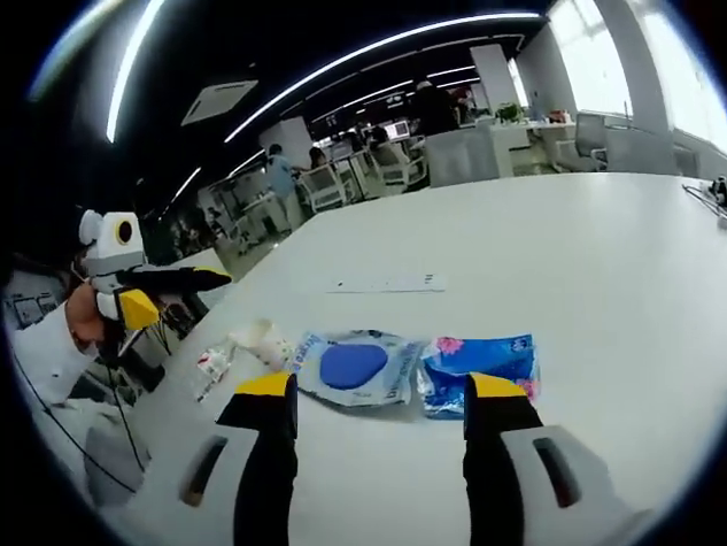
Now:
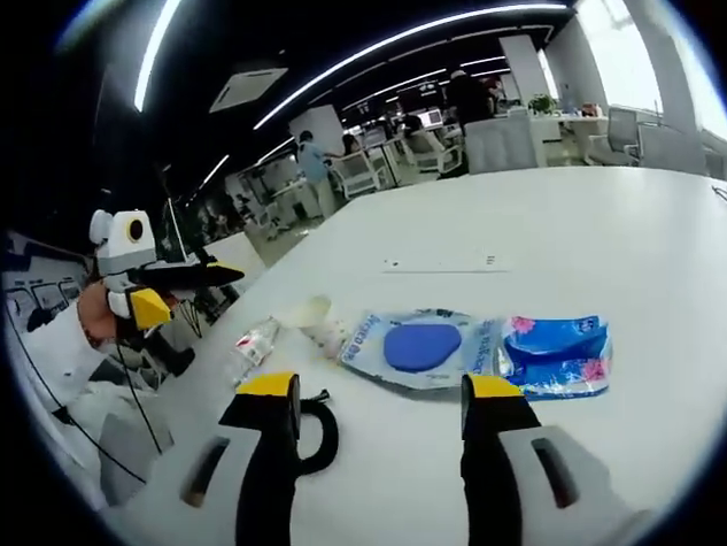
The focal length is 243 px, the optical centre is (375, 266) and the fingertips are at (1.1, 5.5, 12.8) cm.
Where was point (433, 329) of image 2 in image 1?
[363, 349]
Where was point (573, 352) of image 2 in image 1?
[498, 373]
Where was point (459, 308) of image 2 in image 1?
[390, 329]
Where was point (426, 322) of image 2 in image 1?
[358, 342]
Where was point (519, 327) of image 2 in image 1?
[445, 347]
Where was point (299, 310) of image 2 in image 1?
[247, 331]
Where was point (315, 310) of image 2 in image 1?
[258, 332]
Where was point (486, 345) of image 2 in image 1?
[406, 366]
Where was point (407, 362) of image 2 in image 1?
[338, 380]
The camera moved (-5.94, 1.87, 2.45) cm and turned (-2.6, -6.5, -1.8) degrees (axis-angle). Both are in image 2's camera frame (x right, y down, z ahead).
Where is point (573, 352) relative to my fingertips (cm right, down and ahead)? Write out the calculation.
Match in image 1: (498, 373)
Lens distortion: too large to triangulate
Depth ≈ 18.5 cm
Right of the camera ≈ 21.4 cm
Down from the camera ≈ 9.3 cm
Offset = (right, down, depth) - fingertips = (21.4, 9.3, 18.5) - (1.1, 5.5, 12.8) = (20.3, 3.8, 5.7) cm
Between the fingers? no
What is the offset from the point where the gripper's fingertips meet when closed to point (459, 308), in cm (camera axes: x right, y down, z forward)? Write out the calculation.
Match in image 1: (390, 329)
Lens distortion: too large to triangulate
Depth ≈ 34.2 cm
Right of the camera ≈ 12.5 cm
Down from the camera ≈ 6.2 cm
Offset = (right, down, depth) - fingertips = (12.5, 6.2, 34.2) - (1.1, 5.5, 12.8) = (11.4, 0.7, 21.4) cm
Between the fingers? no
